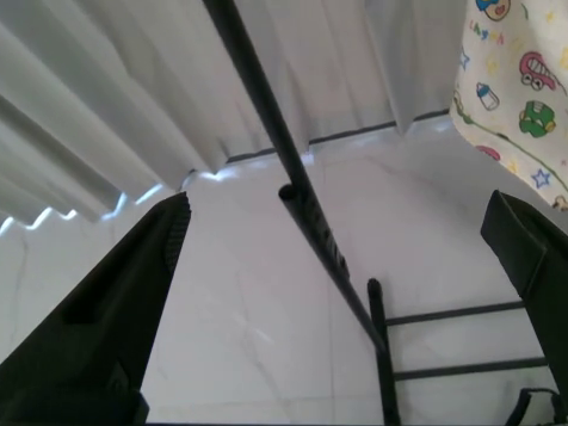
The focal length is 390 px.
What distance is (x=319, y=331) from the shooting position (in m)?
1.055

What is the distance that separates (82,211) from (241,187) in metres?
0.594

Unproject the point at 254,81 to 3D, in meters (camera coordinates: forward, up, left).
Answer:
(0.290, 0.097, 0.021)

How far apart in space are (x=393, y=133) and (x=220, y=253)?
0.709 metres

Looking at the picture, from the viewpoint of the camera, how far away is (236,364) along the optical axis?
42.33 inches

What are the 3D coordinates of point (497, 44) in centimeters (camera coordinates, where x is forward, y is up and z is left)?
(42.9, 19.4, -24.6)

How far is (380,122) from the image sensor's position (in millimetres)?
1292

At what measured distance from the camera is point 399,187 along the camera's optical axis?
120.5cm

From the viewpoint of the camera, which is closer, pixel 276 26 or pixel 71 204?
pixel 276 26

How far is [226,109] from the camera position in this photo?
4.004 ft

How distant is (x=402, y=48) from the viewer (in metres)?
1.010

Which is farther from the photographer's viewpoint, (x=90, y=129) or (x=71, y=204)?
(x=71, y=204)

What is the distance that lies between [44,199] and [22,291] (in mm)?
344

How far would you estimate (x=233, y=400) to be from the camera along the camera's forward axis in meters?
1.026

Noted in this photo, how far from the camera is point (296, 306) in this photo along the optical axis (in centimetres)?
111.3

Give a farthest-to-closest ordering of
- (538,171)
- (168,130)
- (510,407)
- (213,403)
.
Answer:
(168,130) → (213,403) → (510,407) → (538,171)

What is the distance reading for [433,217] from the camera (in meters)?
1.124

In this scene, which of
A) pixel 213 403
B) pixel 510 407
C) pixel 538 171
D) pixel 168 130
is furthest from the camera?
pixel 168 130

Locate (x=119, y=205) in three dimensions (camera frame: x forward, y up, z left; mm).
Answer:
(1489, 25, 615)

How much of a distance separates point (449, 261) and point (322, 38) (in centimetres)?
69.3

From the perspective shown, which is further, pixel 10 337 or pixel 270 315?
pixel 10 337

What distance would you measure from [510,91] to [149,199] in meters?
1.274

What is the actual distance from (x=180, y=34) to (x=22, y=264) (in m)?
1.112
